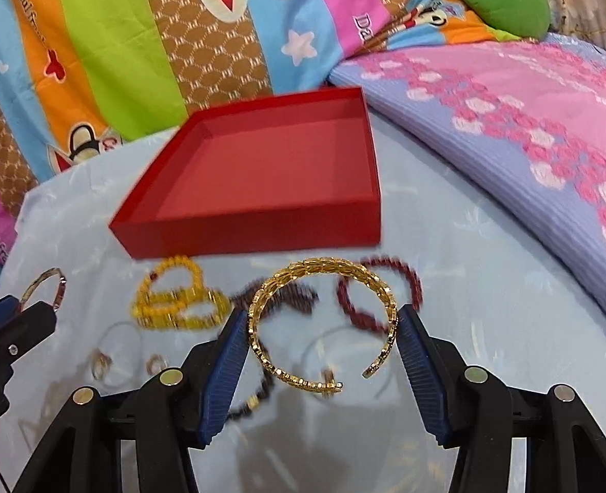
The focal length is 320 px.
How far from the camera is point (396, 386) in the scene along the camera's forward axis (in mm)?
169

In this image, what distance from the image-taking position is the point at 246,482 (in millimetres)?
144

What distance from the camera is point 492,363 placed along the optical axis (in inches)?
6.34

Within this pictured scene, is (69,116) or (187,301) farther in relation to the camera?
(69,116)

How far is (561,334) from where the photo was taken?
0.16 metres

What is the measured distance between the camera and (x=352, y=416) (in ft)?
0.53

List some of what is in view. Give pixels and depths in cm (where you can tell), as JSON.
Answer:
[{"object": "ring", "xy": [101, 363]}, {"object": "dark garnet strand", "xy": [291, 295]}, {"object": "red bead bracelet", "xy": [346, 301]}, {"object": "earring", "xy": [157, 360], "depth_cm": 21.0}, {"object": "open gold link cuff", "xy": [321, 265], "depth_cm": 13.5}]

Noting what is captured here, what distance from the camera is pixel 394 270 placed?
8.91 inches

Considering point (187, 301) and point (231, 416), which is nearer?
point (231, 416)

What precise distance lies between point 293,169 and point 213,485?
0.30m

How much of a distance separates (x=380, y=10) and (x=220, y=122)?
358 mm

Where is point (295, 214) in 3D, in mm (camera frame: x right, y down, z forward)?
(-5, -22, 224)

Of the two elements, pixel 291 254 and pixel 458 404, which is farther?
pixel 291 254

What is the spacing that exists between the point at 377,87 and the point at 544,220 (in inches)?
11.11

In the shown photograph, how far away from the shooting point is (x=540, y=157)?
23.3 cm

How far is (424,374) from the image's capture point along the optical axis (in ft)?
0.26

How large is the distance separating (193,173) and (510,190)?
0.35 m

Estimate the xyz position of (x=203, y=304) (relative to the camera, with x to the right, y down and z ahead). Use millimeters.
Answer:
(-77, 46, 238)
